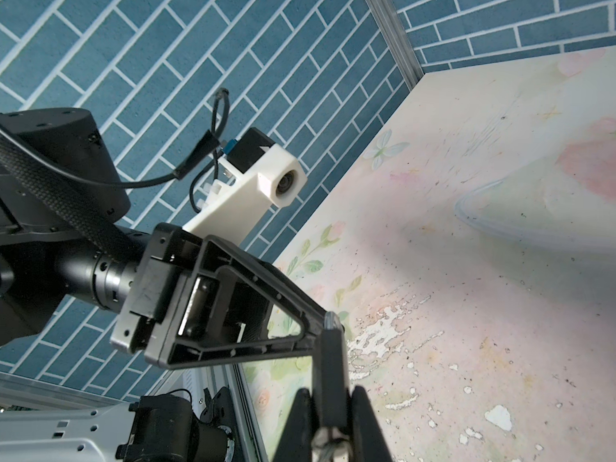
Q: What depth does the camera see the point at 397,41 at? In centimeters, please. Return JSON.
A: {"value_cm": 63.3}
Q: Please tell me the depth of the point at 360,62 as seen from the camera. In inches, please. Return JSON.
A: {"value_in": 25.1}
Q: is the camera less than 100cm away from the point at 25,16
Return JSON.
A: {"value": true}
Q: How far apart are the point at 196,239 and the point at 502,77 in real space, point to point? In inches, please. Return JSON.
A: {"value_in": 22.4}
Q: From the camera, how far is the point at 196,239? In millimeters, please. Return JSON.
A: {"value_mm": 148}
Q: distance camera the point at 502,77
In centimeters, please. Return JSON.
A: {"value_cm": 46.8}
